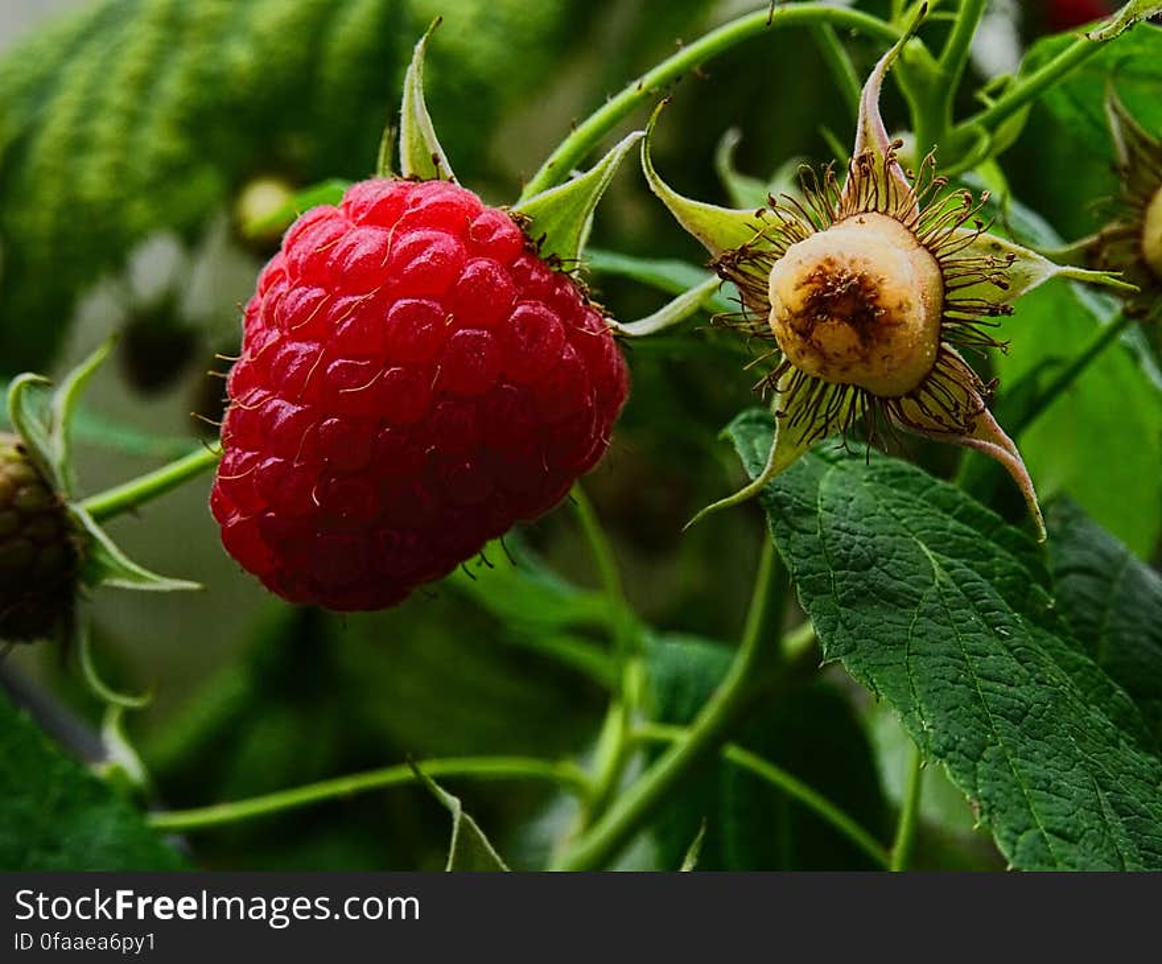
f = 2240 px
- Depth reading at the green sepal @ (1022, 268), in millimetres? Digits only.
= 113
- How far are the green sepal @ (1022, 268) and the yellow-brown berry core @ (860, 305) from each other, in millimetres? Digits only.
= 9
- How wide does the hand have to open to take the red raspberry, in millimetres? Digits only.
= 18
